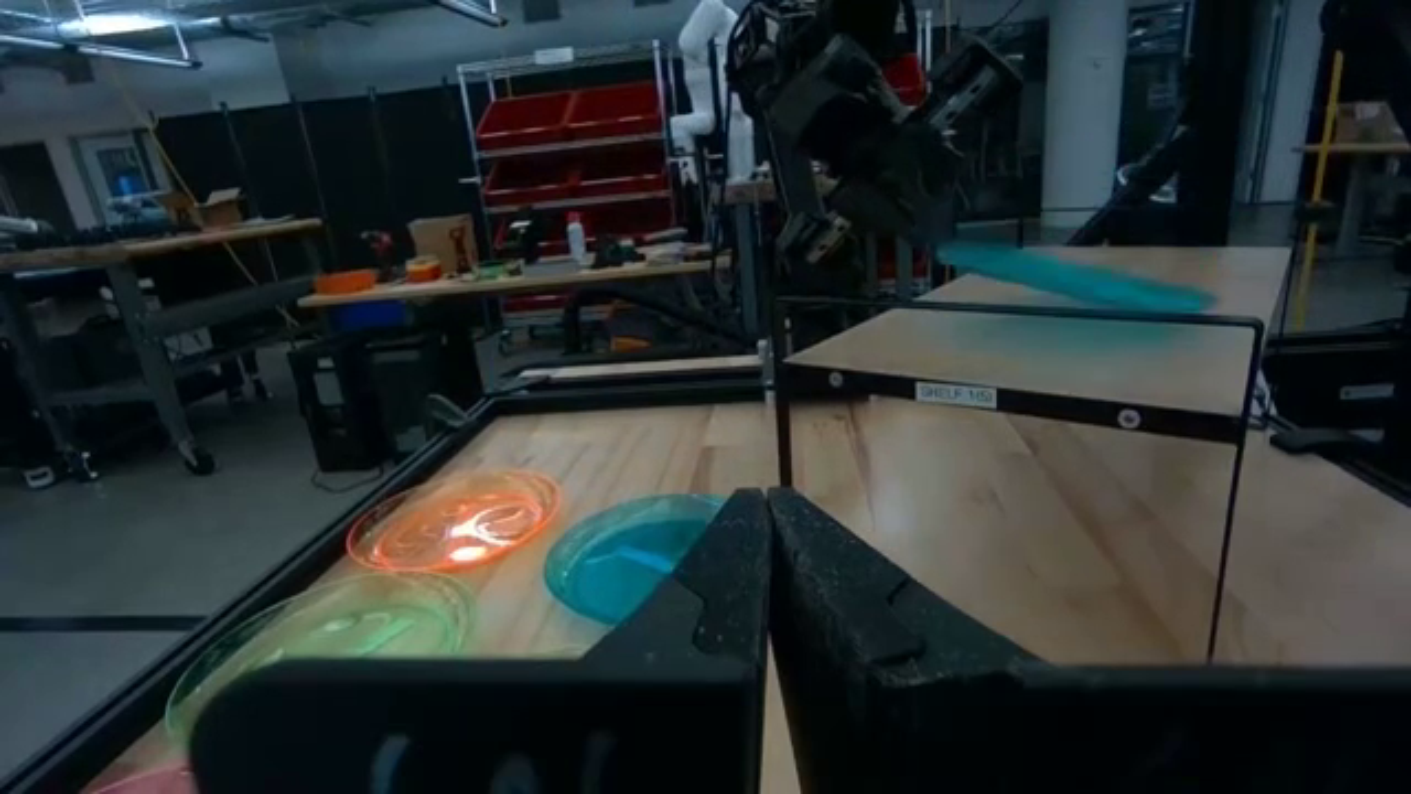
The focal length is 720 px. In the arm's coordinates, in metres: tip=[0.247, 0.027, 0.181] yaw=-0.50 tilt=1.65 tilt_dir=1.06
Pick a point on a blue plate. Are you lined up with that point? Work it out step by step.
Blue plate: at (614, 554)
Where the gripper would land if lowered vertically: below the image
Error right in the image ≈ -0.090 m
Error up in the image ≈ 0.340 m
Image right, in the arm's axes = (cos(yaw), sin(yaw)) = (cos(-0.50), sin(-0.50)) = (0.878, -0.479)
Image up, in the arm's axes = (-sin(yaw), cos(yaw)) = (0.479, 0.878)
Move = error right * image right + error up * image up = -0.090 * (0.878, -0.479) + 0.340 * (0.479, 0.878) = (0.084, 0.342) m
New position = tip + move = (0.247, 0.027) + (0.084, 0.342) = (0.331, 0.369) m
Length of the move = sqrt(0.084^2 + 0.342^2) = 0.352 m
Lined up (within 0.02 m)? 0.352 >= 0.02, so no
